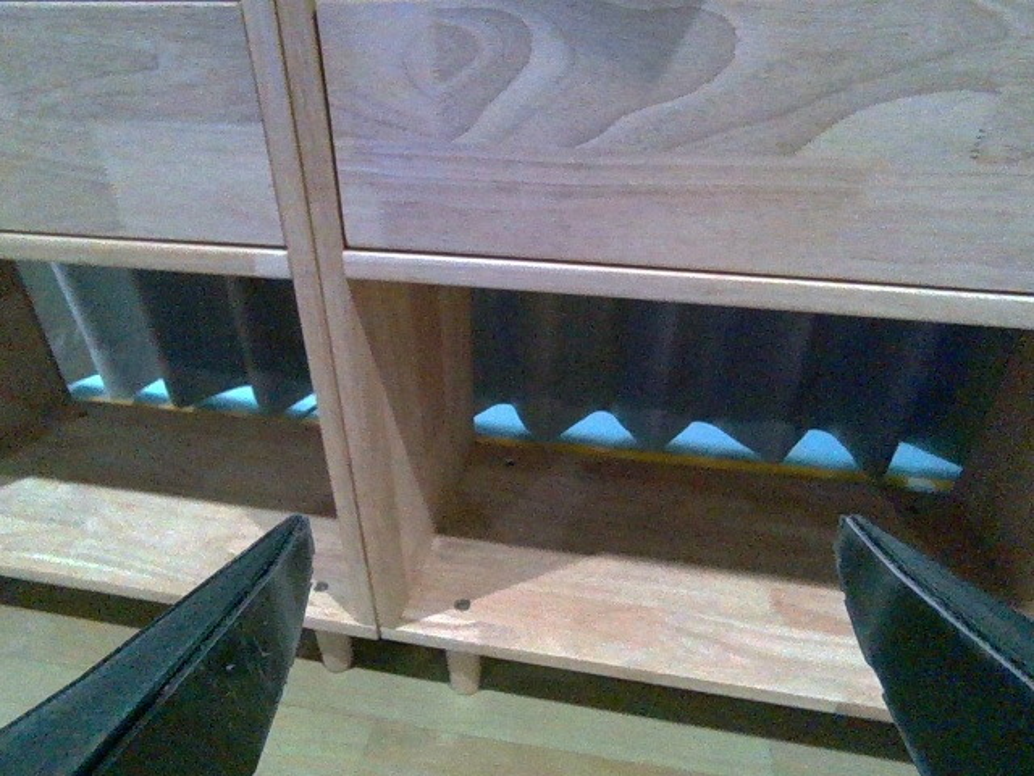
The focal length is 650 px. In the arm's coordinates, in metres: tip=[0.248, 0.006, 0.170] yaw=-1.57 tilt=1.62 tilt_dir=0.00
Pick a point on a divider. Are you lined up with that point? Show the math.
Divider: at (323, 324)
Where the gripper would land if it went straight down: below the picture
Gap right in the picture ≈ -0.136 m
Gap up in the picture ≈ 0.313 m
Picture right, in the arm's axes = (cos(yaw), sin(yaw)) = (cos(-1.57), sin(-1.57)) = (0.001, -1.000)
Picture up, in the arm's axes = (-sin(yaw), cos(yaw)) = (1.000, 0.001)
Move = gap right × picture right + gap up × picture up = -0.136 × (0.001, -1.000) + 0.313 × (1.000, 0.001) = (0.313, 0.136) m
Goal = tip + move = (0.248, 0.006) + (0.313, 0.136) = (0.561, 0.142) m
Distance to move = √(0.313² + 0.136²) = 0.341 m
Lined up (within 0.02 m)? 0.341 ≥ 0.02, so no
